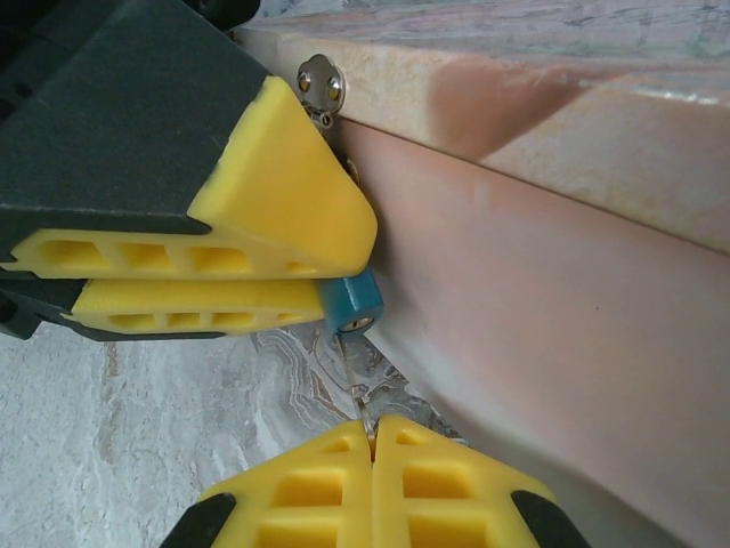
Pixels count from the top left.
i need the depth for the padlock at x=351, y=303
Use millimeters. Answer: I'd estimate 97 mm.
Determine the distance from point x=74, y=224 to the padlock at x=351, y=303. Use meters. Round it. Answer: The distance is about 0.05 m.
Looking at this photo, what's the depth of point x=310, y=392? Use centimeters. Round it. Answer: Estimated at 22 cm.
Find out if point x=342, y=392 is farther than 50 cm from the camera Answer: No
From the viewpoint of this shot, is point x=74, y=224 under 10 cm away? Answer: Yes
